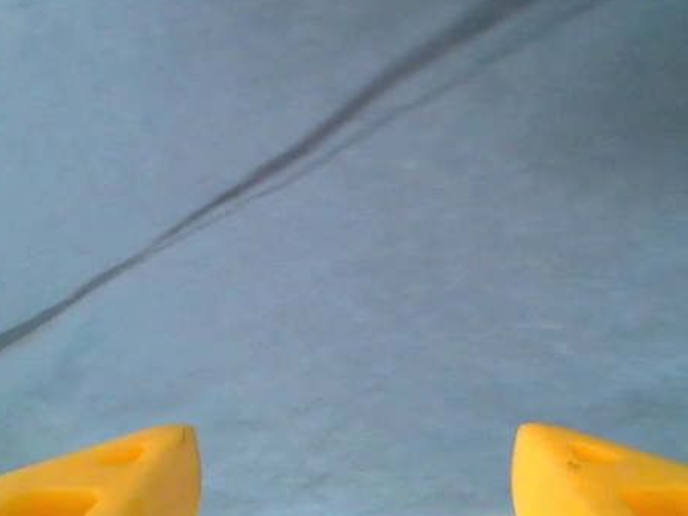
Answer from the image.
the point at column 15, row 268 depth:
25.5 centimetres
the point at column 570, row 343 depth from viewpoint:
14.8 centimetres
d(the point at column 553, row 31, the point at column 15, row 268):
23.4 centimetres
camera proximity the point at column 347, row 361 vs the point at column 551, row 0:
the point at column 551, row 0
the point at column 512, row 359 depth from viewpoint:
15.8 centimetres
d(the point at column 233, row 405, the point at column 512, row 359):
11.1 centimetres
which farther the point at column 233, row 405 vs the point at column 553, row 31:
the point at column 233, row 405
